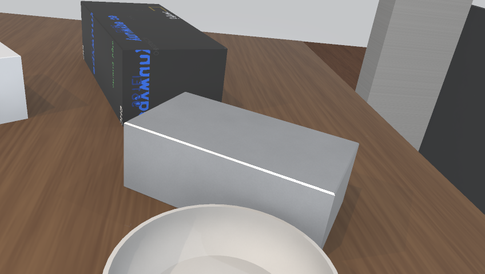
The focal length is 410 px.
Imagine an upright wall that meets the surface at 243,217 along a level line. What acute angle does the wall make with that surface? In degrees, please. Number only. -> 6
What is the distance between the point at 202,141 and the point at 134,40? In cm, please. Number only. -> 15
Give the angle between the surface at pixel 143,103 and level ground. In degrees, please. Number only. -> 90
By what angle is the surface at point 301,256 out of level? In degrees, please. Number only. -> 70
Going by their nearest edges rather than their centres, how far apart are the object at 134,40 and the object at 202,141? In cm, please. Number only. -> 4
